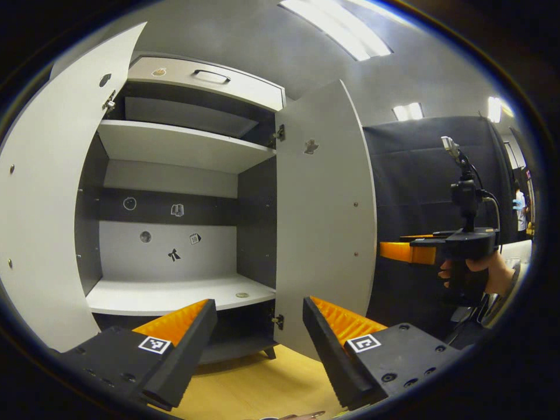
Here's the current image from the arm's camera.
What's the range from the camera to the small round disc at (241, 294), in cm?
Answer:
~44.6 cm
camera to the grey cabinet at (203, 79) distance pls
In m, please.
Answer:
~0.372 m
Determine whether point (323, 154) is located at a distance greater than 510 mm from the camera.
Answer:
no
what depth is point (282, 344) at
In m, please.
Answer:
~0.417 m
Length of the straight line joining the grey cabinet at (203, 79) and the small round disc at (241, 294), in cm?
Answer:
~69.9 cm
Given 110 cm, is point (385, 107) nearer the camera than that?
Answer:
no
